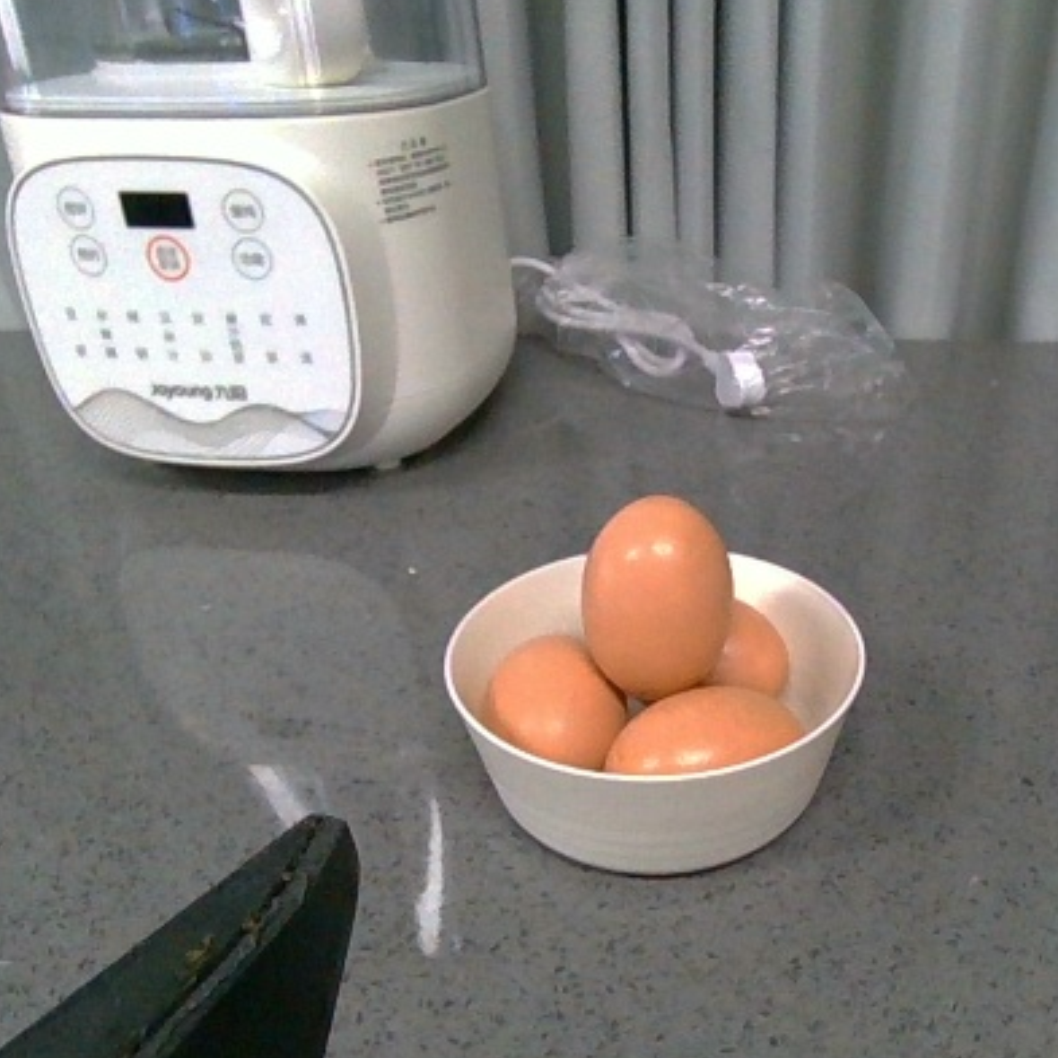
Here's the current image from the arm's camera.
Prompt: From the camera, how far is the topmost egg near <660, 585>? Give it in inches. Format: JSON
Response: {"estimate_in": 11.3}

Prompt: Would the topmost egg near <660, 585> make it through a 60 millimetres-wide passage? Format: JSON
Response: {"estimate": true}

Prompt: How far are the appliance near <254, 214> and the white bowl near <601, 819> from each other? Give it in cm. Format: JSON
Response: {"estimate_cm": 30.4}

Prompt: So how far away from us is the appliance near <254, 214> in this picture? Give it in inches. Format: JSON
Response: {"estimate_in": 16.9}

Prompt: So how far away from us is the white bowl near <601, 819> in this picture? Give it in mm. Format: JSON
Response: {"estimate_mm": 275}

